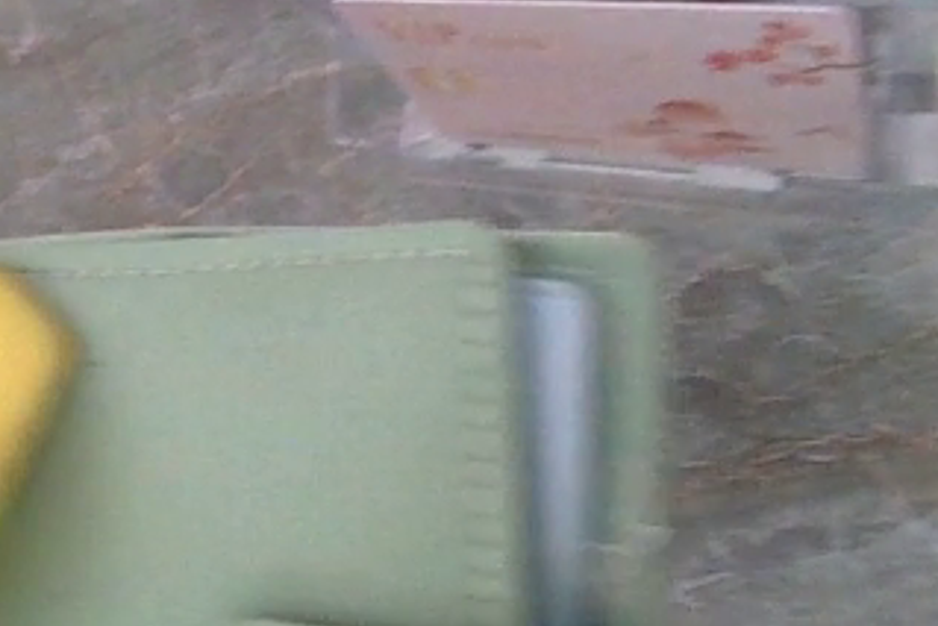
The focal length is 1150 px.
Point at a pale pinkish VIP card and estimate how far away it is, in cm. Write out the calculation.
Pixel: (618, 83)
Edge pixels: (399, 80), (863, 93)
Size in the image = sqrt((863 - 399)^2 + (93 - 80)^2) = 464 px
Actual size: about 8.3 cm
Distance from the camera = focal length * actual size / size in the image = 1150 * 8.3 / 464 = 20.6 cm
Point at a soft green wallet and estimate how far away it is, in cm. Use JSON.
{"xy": [271, 495], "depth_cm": 12.6}
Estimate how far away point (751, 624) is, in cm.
22.1
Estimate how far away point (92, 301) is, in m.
0.134
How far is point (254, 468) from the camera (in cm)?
12.6
